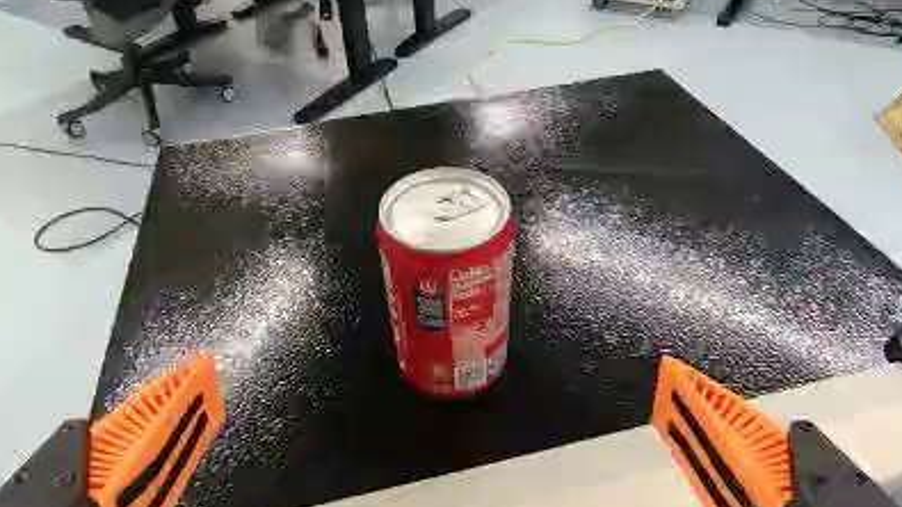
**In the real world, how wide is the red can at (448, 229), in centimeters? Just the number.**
5.3

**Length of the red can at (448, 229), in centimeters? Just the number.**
11.3

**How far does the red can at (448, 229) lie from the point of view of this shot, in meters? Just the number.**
0.215

